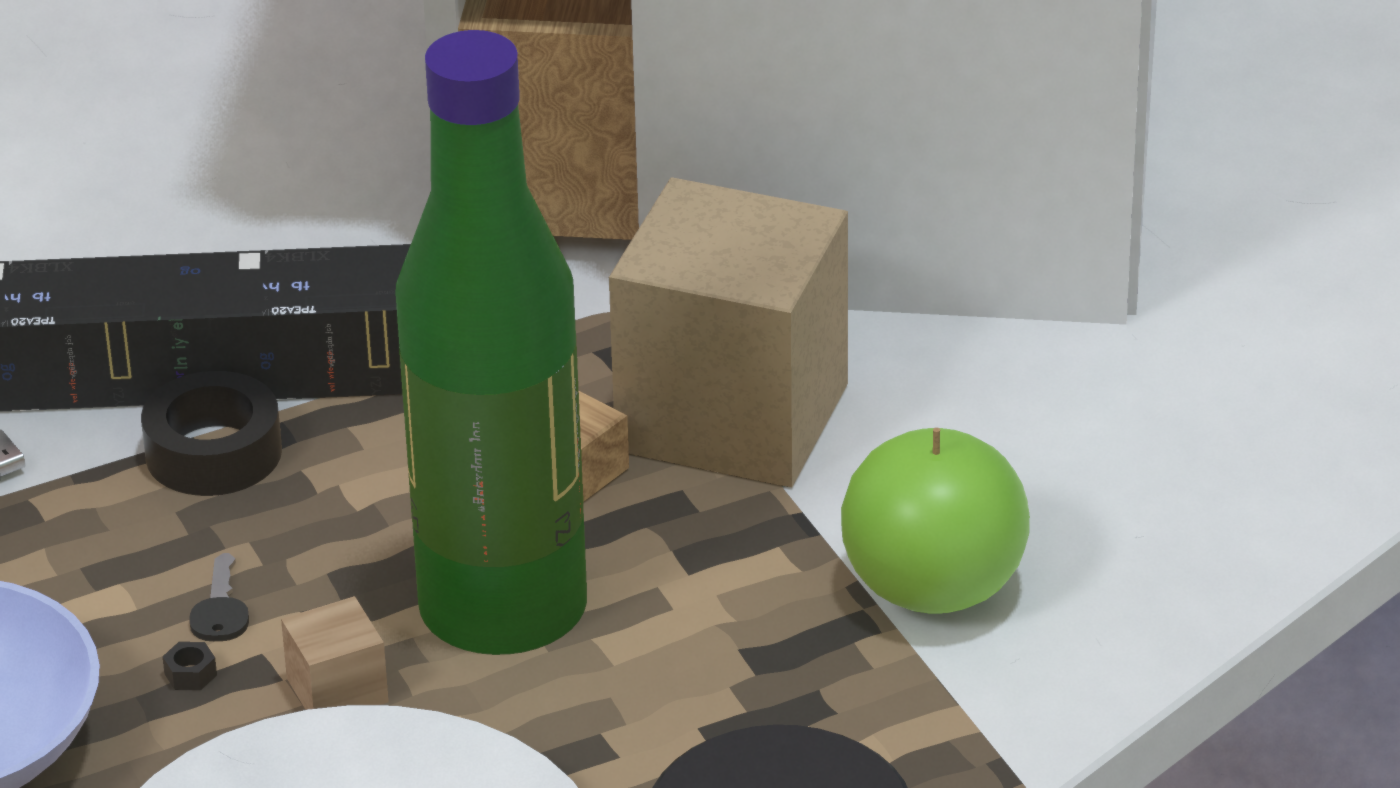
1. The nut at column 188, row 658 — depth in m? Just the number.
1.62
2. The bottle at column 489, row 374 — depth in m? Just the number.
1.55
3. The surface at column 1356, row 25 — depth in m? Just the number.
1.93
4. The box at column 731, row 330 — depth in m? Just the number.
1.66
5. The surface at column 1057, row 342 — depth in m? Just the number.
1.76
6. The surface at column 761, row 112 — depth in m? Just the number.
1.73
